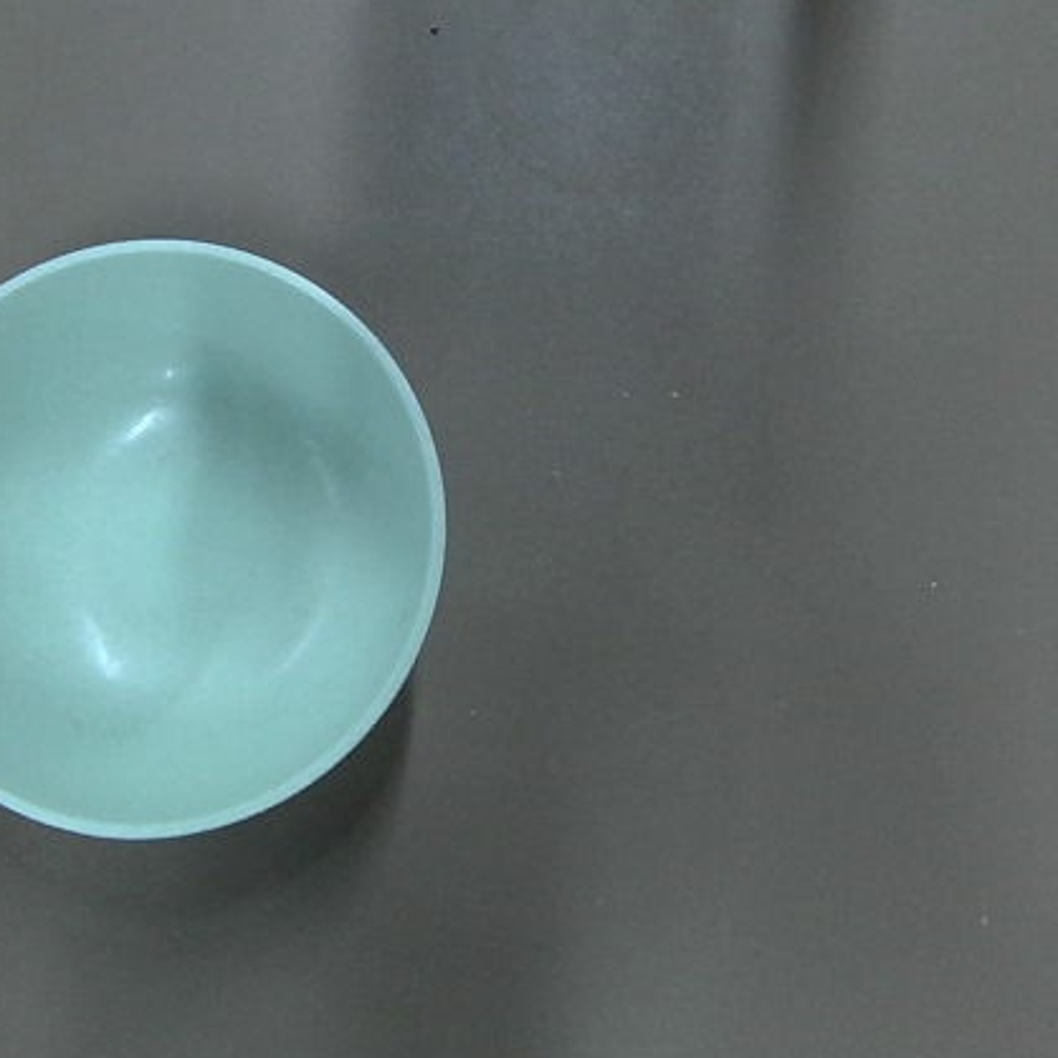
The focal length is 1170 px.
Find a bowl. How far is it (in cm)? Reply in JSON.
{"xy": [150, 507], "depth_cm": 31.4}
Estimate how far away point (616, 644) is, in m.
0.305
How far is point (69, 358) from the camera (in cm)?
29.5
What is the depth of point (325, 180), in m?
0.329
